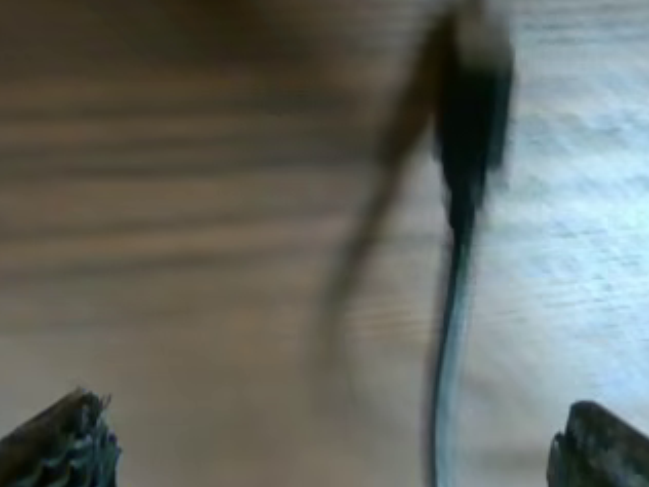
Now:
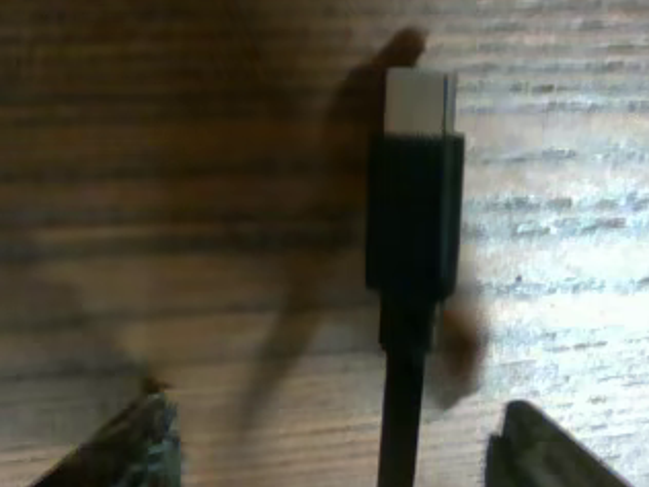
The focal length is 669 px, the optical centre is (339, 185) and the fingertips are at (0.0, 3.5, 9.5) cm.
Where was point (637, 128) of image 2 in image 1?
[627, 56]
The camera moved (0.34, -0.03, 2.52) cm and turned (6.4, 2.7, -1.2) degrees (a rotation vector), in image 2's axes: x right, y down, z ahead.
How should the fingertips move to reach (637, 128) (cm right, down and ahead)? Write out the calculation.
Same point in image 1: (627, 56)
Lens distortion: small
With the camera's turn undone = (627, 56) rotated by (-6.4, -2.7, 1.2) degrees = (588, 139)
Disparity in x = 588 - 637 = -49 px
Pixels from centre = 588 - 339 = 249 px
Depth = (focal length * move right - pixels from centre * move ahead) / disparity = (669 * 0.34 - 249 * 2.52) / (-49) = (227.46 - 627.48) / (-49) = -400.02 / (-49) = 8.2 cm
Right of the camera = (x - centre x) * depth / focal length = (637 - 339) * 8.2 / 669 = 3.7 cm
Down from the camera = (y - centre y) * depth / focal length = (128 - 185) * 8.2 / 669 = -0.7 cm
From the fingertips = (right, down, depth) - fingertips = (3.7, -0.7, 8.2) - (0.0, 3.5, 9.5) = (3.7, -4.2, -1.3) cm
Between the fingers? no
